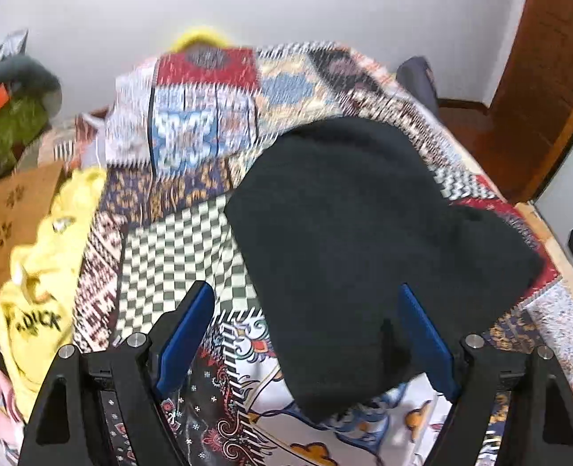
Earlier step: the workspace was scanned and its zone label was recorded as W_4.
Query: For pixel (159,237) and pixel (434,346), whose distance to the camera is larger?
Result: Pixel (159,237)
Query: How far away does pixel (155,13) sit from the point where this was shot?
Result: 0.867m
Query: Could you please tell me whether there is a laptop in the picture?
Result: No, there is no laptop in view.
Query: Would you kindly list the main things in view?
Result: Dark cloth, patchwork bedspread, yellow fabric, gripper fingers, pale wall, brown wooden door
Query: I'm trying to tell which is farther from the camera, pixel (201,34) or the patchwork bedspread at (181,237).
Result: Pixel (201,34)
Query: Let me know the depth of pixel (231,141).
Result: 0.487m
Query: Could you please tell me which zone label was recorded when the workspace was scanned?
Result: The recorded zone label was W_4.
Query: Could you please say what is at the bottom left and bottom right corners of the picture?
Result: Black gripper fingers with blue pads
